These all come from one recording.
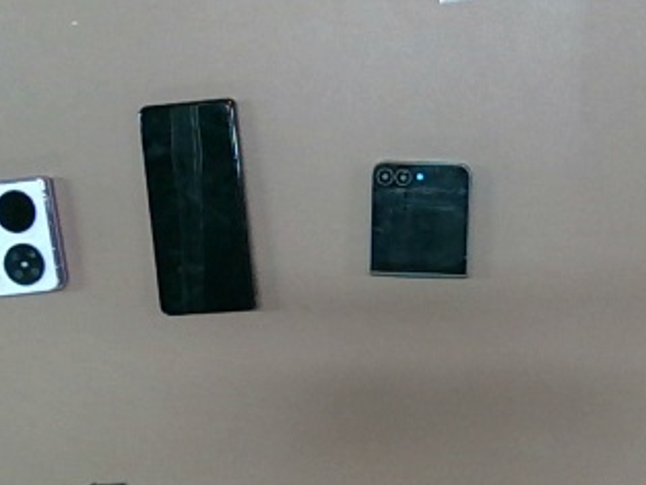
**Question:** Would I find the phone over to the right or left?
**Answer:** left

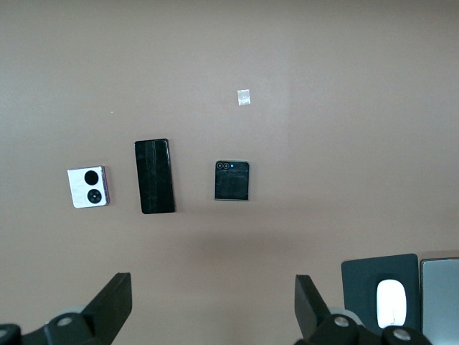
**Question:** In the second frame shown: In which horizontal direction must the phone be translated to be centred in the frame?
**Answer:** right

